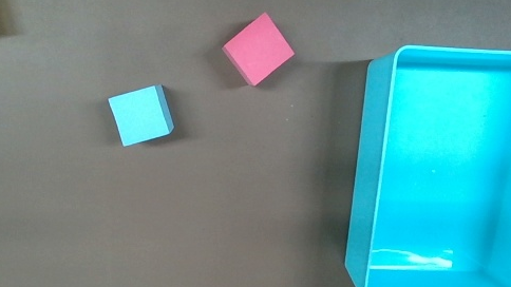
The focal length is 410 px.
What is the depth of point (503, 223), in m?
0.575
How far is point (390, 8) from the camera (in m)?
0.524
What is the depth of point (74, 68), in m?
0.532
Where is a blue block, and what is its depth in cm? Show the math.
Position in the image: (142, 112)
Opposite edges: (134, 90), (148, 139)
Size in the image = √((148 - 134)² + (139 - 90)²) = 51 px
Actual size ≈ 5.9 cm
Depth = focal length × actual size / size in the image = 410 × 5.9 / 51 = 47.4 cm
